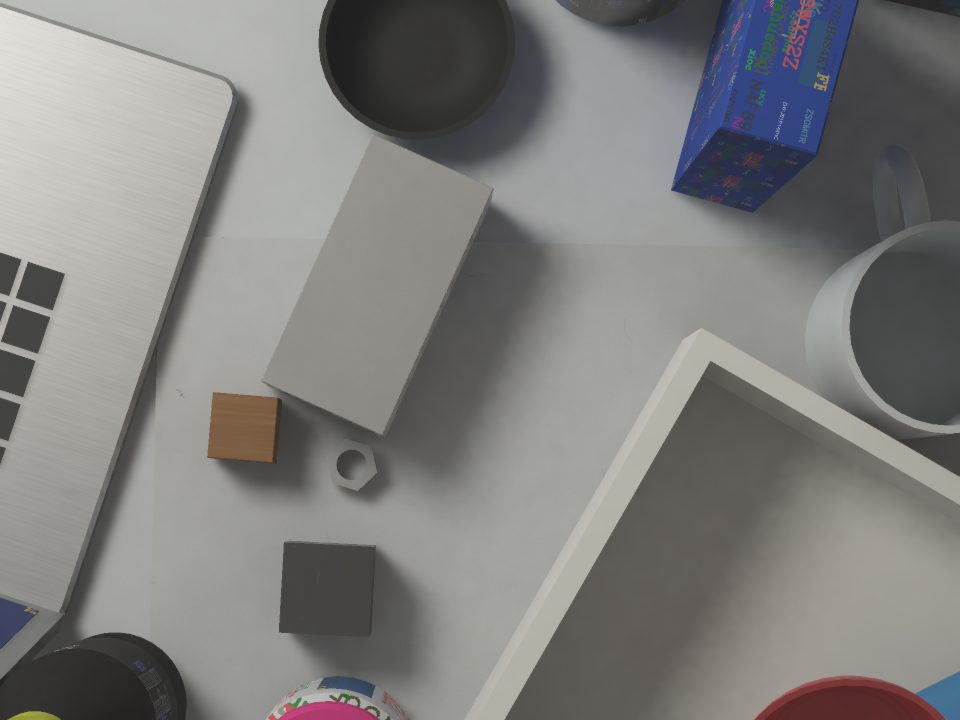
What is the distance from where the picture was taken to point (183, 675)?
1.07 metres

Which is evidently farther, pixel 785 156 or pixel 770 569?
pixel 770 569

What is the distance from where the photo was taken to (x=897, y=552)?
1075 millimetres

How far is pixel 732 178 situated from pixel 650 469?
0.14 meters

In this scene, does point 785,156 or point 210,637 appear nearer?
point 785,156

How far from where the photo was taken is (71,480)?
1063 millimetres

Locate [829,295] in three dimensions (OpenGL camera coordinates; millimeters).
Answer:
(141, 26, -1037)

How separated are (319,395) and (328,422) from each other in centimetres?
5.0

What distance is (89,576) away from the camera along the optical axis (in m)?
1.07

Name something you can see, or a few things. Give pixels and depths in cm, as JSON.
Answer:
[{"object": "mug", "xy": [894, 315], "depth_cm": 108.0}, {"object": "cube", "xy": [327, 588], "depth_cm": 103.7}]

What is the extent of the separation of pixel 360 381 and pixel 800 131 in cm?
22.3

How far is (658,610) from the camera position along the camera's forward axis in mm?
1072

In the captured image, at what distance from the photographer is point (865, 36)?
3.578ft

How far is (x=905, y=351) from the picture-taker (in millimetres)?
1079

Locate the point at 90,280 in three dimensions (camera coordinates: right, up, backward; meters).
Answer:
(-0.162, 0.033, -1.067)

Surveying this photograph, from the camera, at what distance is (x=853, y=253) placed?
3.559ft

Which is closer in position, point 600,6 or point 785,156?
point 785,156

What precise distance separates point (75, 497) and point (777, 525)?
292mm
